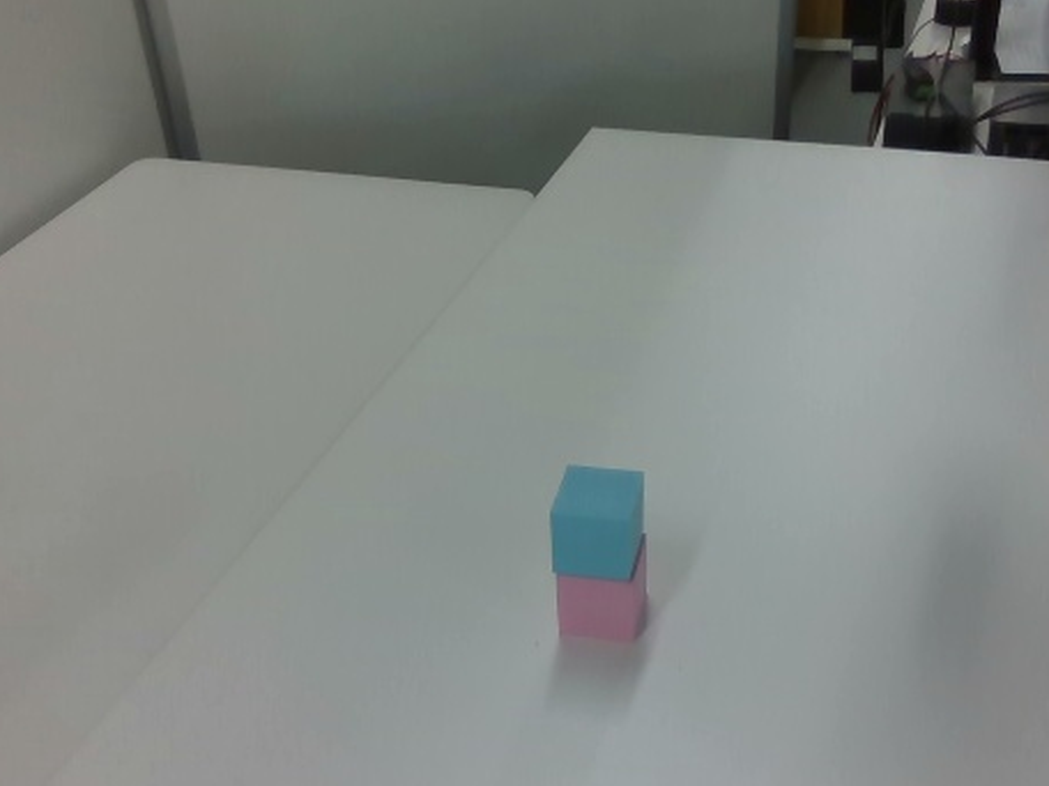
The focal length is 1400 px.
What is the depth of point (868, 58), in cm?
98.6
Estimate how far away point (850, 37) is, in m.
0.965
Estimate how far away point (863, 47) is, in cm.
98.1
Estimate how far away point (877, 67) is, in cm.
99.4
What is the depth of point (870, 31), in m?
0.959
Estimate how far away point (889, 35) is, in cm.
106.9
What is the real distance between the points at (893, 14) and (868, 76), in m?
0.100
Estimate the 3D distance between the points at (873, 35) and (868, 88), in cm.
4.9
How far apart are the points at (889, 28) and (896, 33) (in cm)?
0.6
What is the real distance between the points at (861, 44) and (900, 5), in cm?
10.2
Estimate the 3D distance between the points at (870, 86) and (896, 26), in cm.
9.9
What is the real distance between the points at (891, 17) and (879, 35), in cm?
11.7
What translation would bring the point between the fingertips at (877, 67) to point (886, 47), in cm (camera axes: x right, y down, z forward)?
1.5, -2.6, 3.2
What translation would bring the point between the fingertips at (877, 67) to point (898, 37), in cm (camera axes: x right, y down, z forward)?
2.2, -3.0, 2.4
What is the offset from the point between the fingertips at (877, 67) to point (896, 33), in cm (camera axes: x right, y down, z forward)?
2.0, -3.3, 2.3
